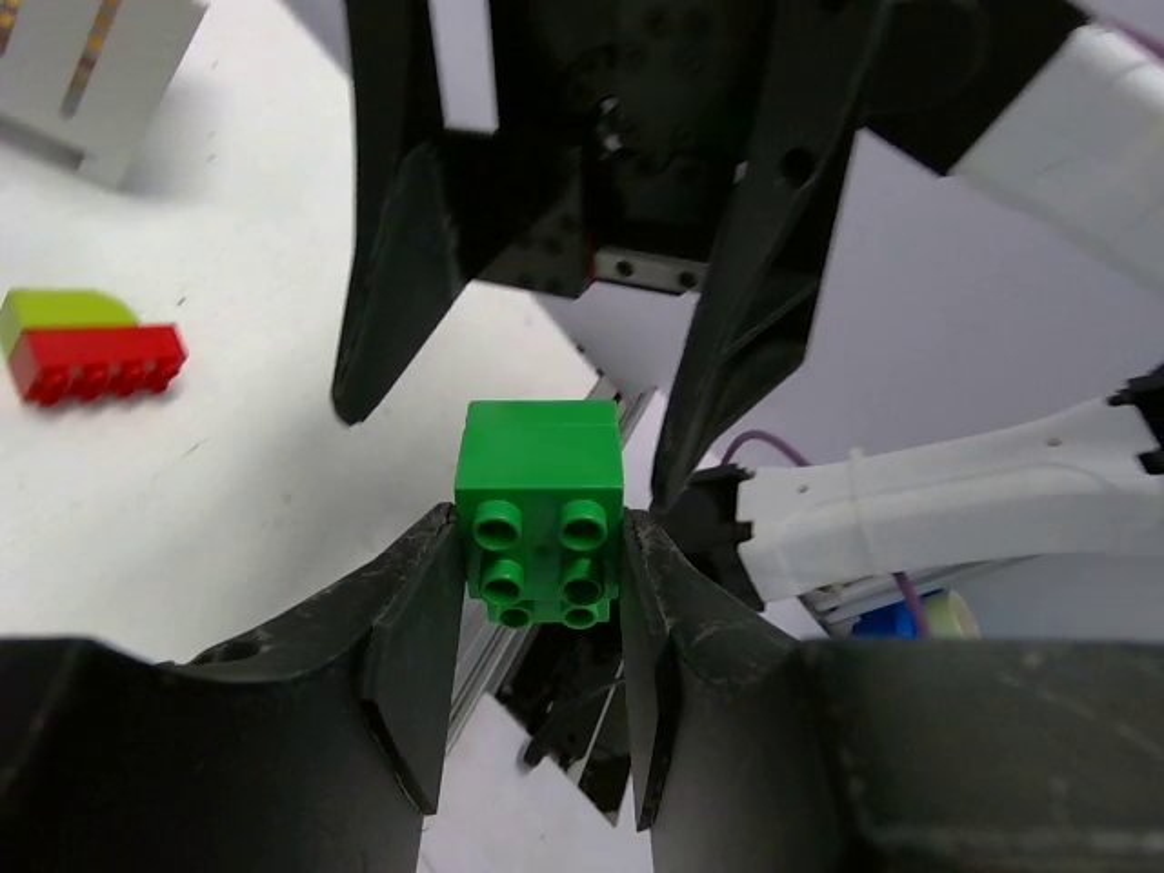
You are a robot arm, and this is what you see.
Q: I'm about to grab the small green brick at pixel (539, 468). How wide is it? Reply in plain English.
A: Side to side, the width of the small green brick at pixel (539, 468) is about 3.1 cm.
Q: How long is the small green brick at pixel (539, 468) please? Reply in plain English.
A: Physically, the small green brick at pixel (539, 468) is about 4.8 cm in length.
